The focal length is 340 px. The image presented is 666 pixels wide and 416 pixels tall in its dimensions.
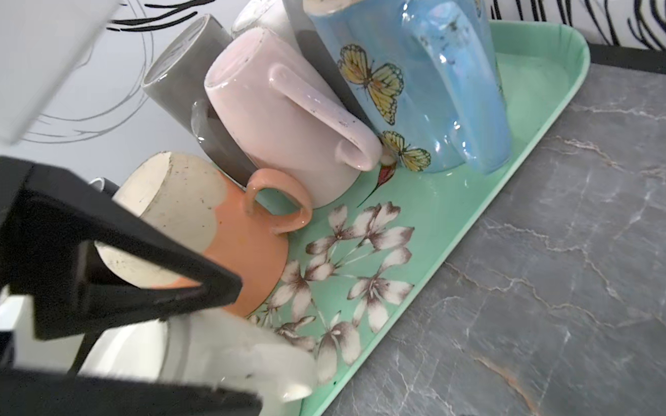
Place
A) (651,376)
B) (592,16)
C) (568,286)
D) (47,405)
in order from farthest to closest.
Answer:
1. (592,16)
2. (568,286)
3. (651,376)
4. (47,405)

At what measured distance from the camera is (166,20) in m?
0.443

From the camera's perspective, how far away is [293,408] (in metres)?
0.183

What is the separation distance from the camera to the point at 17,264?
0.127 metres

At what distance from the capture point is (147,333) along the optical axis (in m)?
0.156

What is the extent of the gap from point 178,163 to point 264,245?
0.070 metres

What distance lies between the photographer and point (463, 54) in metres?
0.129

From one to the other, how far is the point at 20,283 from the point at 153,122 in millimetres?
383

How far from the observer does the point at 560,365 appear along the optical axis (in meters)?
0.129

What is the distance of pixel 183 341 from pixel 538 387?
0.151 meters

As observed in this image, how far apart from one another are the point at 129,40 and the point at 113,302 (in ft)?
1.252

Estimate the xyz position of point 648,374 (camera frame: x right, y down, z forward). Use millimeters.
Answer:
(120, 59, 111)

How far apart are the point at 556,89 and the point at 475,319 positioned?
0.458 ft

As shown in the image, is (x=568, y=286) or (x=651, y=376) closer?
(x=651, y=376)

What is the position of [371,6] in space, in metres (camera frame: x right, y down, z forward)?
(0.017, -0.079, 0.151)

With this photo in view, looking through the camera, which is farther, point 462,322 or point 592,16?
point 592,16

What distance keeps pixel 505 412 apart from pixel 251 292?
0.172 m

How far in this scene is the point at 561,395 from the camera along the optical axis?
0.123 m

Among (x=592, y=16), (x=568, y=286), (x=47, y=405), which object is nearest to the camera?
(x=47, y=405)

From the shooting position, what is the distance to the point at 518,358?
139 mm

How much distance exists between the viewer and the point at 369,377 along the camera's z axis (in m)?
0.176

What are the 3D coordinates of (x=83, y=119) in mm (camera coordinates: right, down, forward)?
(-286, -93, 443)

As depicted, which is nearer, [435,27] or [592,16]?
[435,27]
